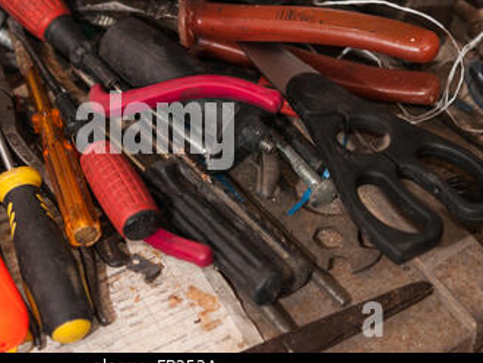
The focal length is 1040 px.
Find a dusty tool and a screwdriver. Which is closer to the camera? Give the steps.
Dusty tool: at (287, 25), depth ≈ 60.9 cm
Screwdriver: at (35, 234), depth ≈ 54.6 cm
Compare the depths: 54.6 < 60.9
Closer: screwdriver
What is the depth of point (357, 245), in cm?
56.9
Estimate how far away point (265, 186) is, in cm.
58.6
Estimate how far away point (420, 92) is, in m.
0.607
